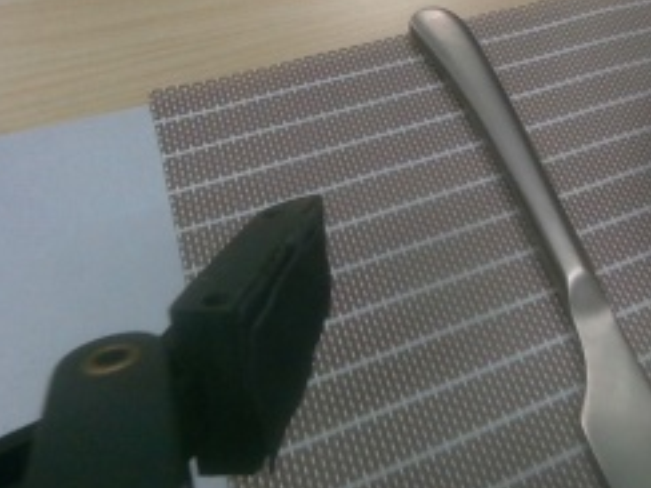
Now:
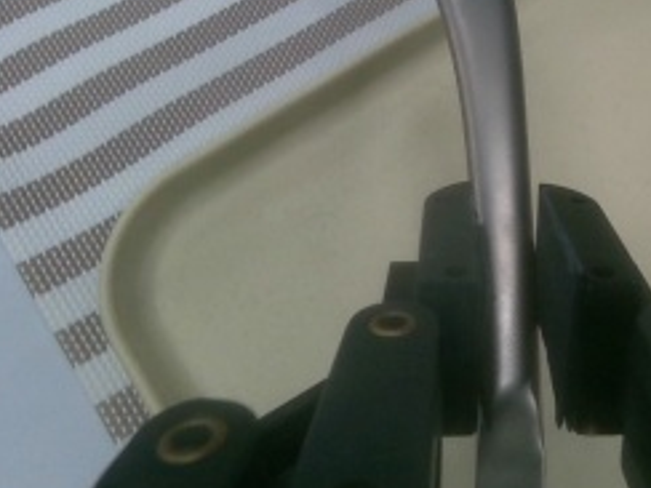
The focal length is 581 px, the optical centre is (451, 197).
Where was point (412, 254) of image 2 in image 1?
out of view
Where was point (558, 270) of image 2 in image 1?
on the gripper
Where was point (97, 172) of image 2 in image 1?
out of view
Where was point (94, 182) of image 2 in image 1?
out of view
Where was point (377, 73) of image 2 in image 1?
out of view
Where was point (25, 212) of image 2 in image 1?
out of view
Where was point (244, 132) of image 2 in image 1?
out of view
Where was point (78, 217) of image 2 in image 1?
out of view
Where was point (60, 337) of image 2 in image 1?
out of view
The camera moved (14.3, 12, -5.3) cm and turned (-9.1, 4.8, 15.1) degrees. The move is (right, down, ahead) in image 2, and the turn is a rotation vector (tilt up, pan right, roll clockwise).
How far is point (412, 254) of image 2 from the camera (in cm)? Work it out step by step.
Same point in image 1: out of view, so can't triangulate
Depth ≈ 16.3 cm
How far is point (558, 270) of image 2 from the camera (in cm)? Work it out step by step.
Same point in image 1: it moves with the camera, so can't triangulate
Depth ≈ 8.1 cm
